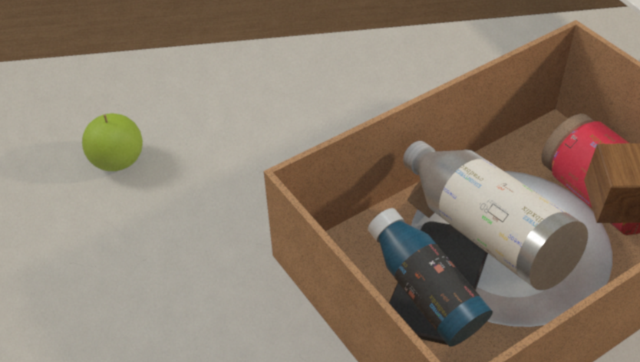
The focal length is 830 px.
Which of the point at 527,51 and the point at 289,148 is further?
the point at 289,148

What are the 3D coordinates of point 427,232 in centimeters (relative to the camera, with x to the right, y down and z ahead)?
(10.2, 4.9, 78.9)

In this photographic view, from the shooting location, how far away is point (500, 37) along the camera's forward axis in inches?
40.83

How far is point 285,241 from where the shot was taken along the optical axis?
2.478 feet

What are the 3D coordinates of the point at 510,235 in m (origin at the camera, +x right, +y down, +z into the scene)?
(0.155, 0.045, 0.670)

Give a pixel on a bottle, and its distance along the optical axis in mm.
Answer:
[430,278], 668 mm

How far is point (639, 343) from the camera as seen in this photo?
73.2 centimetres

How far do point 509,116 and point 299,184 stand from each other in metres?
0.273

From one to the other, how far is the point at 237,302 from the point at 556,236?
0.978 ft

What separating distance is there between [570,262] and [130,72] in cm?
58.0

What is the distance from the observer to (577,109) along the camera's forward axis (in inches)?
35.77

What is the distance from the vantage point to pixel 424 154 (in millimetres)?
779

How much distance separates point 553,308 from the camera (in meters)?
0.739

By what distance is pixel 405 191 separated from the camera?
85.9 cm

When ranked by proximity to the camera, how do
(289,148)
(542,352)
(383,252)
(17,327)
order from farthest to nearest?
(289,148)
(17,327)
(383,252)
(542,352)

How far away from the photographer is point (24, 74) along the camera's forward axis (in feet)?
3.321

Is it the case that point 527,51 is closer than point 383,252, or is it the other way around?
point 383,252

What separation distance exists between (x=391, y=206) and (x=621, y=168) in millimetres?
233
